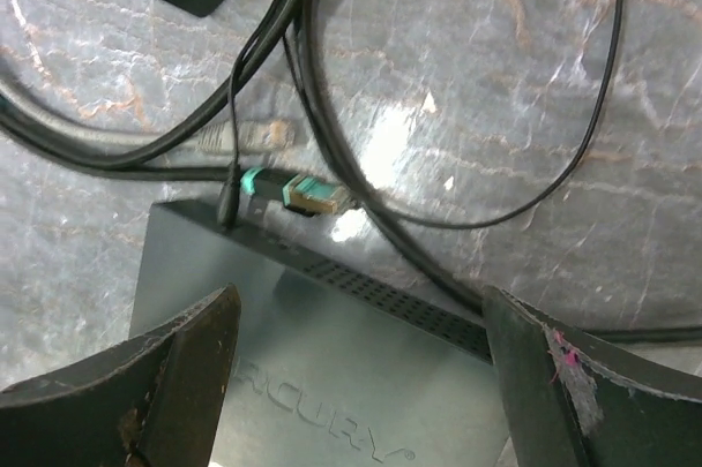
the green-and-gold connector @ x=290, y=190 lateral side relative to the gripper	left
the switch @ x=336, y=376 offset from gripper (L/R) (cm)	left 1
forward end effector travel left to the green-and-gold connector @ x=290, y=190 (cm)	5
